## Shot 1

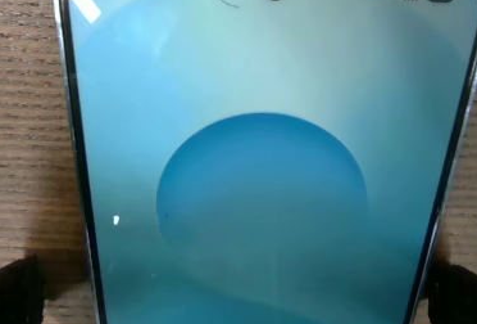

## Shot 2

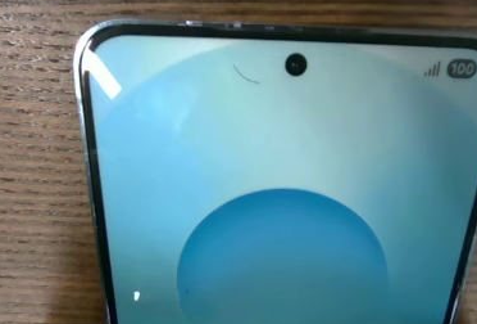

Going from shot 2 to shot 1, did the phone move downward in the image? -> no
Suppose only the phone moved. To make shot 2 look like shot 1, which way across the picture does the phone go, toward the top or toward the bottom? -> toward the top
